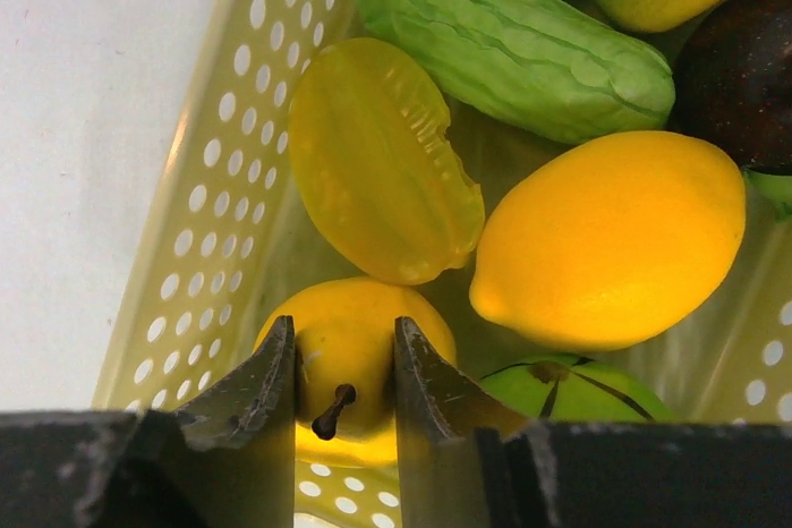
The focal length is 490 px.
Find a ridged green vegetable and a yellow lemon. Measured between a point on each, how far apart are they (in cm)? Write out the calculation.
Ridged green vegetable: pixel (569, 79), depth ≈ 15.9 cm
Yellow lemon: pixel (613, 235), depth ≈ 14.0 cm
Difference in the image plane ≈ 5.3 cm
Depth difference = 15.9 - 14.0 = 1.9 cm
Straight-line distance = √(difference in the image plane² + depth difference²) = √(5.3² + 1.9²) = 5.6 cm
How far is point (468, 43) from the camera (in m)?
0.16
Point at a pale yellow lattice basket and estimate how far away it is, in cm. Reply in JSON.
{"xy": [232, 249], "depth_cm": 18.8}
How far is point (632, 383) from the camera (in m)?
0.15
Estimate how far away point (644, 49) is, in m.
0.16
